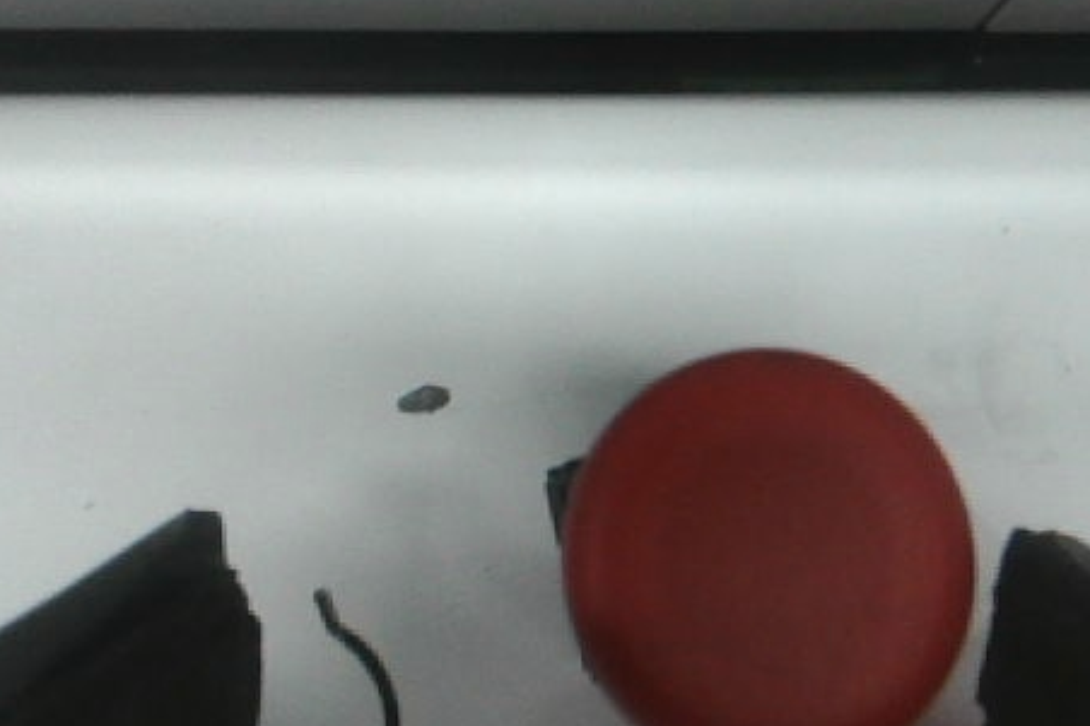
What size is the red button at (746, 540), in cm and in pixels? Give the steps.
Actual size: about 4.0 cm
Opposite edges: (620, 414), (918, 712)
Size in pixels = sqrt((918 - 620)^2 + (712 - 414)^2) = 421 px
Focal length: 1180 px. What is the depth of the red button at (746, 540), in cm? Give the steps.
Distance = focal length * actual size / size in pixels = 1180 * 4.0 / 421 = 11.2 cm
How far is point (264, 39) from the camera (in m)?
0.192
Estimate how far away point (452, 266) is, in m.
0.188
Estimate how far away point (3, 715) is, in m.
0.072
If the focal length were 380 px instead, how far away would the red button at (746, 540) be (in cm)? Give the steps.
Distance = focal length * actual size / size in pixels = 380 * 4.0 / 421 = 3.6 cm
